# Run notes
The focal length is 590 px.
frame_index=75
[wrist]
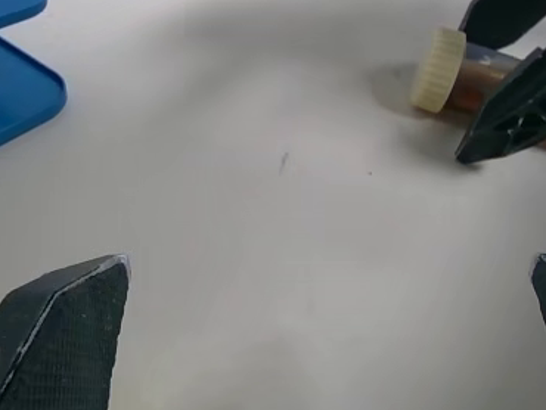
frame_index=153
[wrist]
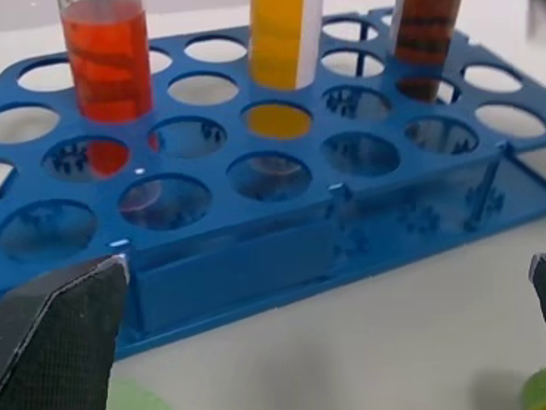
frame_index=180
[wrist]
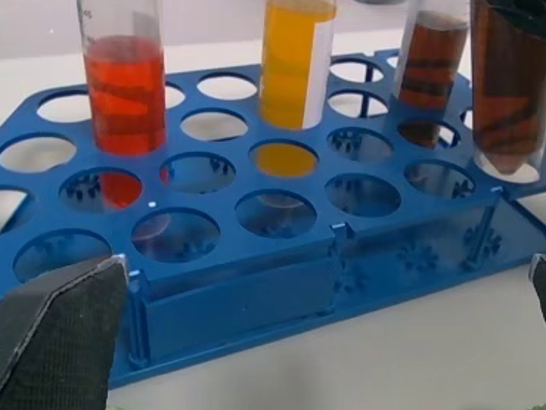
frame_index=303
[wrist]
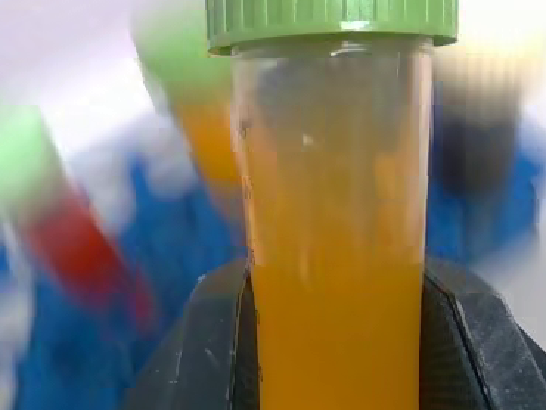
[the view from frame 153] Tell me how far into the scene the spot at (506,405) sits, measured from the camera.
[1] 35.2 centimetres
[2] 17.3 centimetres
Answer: [2]
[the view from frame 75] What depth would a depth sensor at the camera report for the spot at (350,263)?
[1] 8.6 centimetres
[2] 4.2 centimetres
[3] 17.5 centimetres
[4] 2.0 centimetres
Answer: [3]
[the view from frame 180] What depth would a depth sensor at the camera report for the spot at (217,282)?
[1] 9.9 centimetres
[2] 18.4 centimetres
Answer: [2]
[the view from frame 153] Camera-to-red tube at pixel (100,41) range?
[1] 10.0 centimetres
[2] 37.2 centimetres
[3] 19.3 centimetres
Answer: [3]
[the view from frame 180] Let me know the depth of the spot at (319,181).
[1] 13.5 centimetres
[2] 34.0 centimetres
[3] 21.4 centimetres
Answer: [3]
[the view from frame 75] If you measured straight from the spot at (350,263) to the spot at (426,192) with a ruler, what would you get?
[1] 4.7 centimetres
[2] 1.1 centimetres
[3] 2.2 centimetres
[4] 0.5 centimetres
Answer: [1]
